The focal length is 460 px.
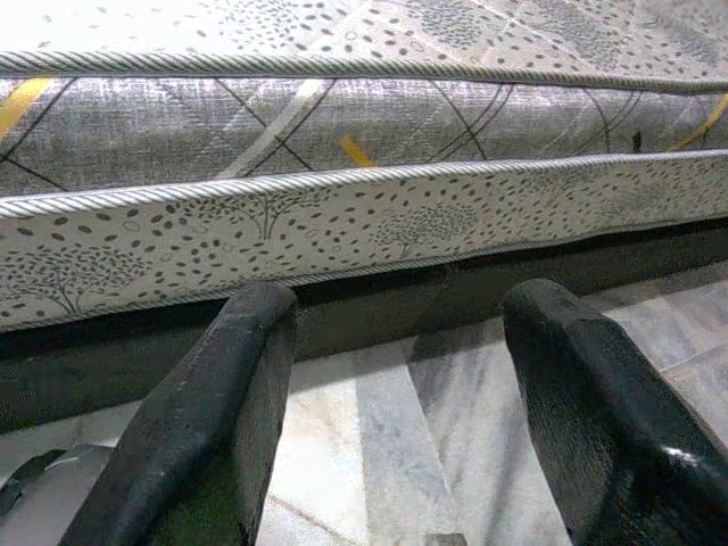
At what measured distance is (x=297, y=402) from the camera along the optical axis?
0.604 m

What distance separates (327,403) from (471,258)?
0.886 feet

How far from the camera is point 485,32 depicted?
366mm

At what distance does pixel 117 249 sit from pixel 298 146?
0.135 meters

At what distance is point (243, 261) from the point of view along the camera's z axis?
1.184 ft

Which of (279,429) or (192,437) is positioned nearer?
(192,437)

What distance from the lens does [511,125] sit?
13.79 inches

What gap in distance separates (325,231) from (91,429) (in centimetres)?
38.0

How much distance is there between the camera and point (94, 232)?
0.277 meters

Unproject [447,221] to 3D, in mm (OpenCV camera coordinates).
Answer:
(75, -43, 414)

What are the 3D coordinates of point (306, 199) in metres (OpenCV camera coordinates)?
(-0.040, -0.049, 0.324)

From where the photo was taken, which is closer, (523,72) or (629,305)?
(523,72)

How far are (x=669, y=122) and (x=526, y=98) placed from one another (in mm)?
180

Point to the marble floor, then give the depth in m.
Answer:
(374, 456), 0.595 m

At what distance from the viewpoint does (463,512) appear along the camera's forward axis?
1.948ft

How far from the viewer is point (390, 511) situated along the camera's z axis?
565 millimetres

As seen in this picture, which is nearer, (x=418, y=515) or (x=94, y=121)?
(x=94, y=121)

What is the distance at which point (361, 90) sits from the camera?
0.295m
